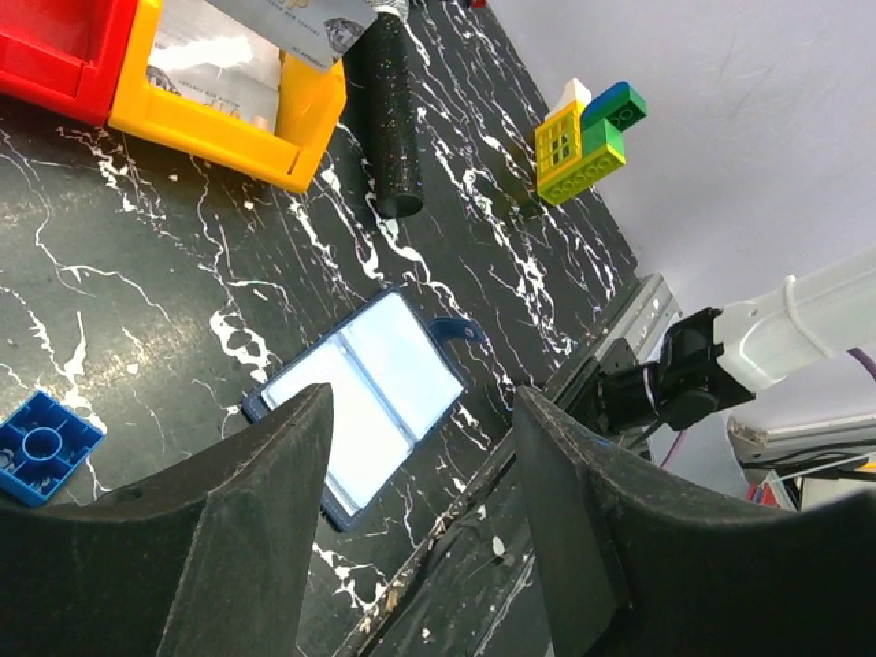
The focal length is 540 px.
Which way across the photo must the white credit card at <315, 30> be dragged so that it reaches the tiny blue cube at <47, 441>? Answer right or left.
Left.
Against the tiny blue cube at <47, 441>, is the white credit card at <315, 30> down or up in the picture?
Up.
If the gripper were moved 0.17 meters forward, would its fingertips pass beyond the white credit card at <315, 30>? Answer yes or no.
No.
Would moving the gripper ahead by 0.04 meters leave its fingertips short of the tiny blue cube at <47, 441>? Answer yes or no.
No.
